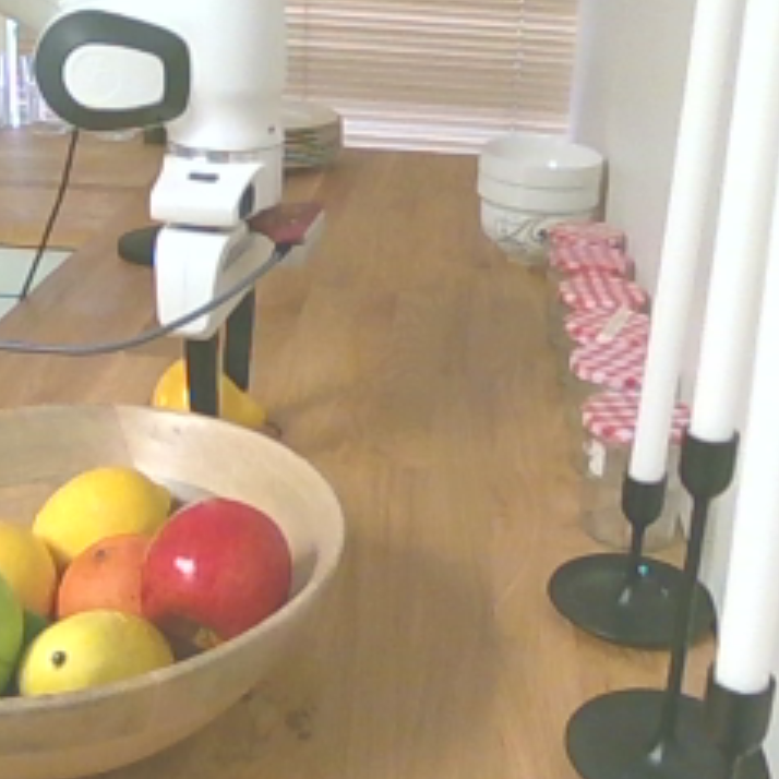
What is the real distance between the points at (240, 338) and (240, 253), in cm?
10.2
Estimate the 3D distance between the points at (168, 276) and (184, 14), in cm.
18.1
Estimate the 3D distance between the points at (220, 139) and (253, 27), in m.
0.081
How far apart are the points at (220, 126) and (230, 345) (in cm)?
20.9
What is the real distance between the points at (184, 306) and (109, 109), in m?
0.145
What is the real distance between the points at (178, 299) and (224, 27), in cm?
19.0
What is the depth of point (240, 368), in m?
1.046
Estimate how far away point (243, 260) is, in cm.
97.1
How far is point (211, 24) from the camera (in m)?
0.883
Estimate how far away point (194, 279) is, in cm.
88.4
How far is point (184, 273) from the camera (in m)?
0.885
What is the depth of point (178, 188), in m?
0.893
